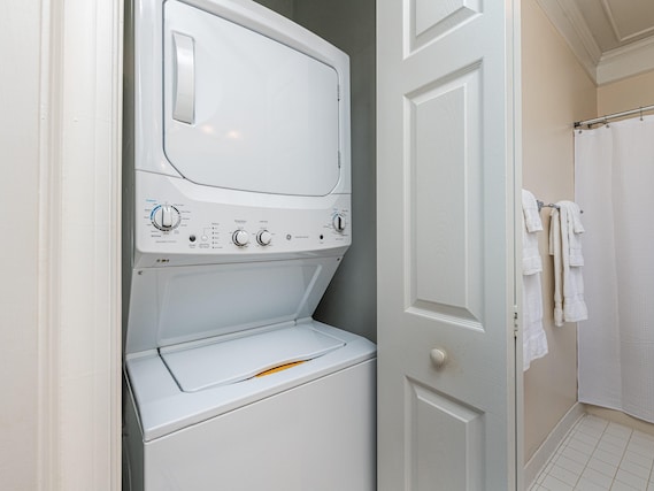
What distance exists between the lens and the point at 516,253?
32.1 inches

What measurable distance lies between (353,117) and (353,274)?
0.78m

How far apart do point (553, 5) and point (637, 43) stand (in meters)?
0.97

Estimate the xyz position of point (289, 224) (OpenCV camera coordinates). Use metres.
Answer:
(-0.13, -0.07, 1.06)

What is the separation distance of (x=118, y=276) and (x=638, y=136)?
311cm

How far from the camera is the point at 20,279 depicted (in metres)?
0.40

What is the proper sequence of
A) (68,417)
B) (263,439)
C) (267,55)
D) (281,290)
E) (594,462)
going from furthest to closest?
(594,462) > (281,290) > (267,55) > (263,439) > (68,417)

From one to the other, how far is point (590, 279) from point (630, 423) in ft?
3.41

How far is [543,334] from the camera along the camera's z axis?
1624 mm

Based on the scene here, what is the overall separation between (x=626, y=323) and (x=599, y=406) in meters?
0.67

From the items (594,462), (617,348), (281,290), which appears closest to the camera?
(281,290)

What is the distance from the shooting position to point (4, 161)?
0.39m

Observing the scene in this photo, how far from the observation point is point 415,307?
1019 mm

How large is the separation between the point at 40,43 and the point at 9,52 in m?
0.04

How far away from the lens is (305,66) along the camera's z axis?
3.69 feet

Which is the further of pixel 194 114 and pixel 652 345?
pixel 652 345

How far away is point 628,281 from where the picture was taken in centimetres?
216

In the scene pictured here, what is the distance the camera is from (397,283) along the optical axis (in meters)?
1.06

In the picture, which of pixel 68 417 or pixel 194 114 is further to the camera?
pixel 194 114

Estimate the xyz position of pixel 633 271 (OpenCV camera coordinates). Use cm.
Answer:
(216, 19, 214)

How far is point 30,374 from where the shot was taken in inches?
16.0

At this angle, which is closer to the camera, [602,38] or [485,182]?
[485,182]

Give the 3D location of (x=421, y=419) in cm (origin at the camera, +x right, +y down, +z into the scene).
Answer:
(31, 58, 101)
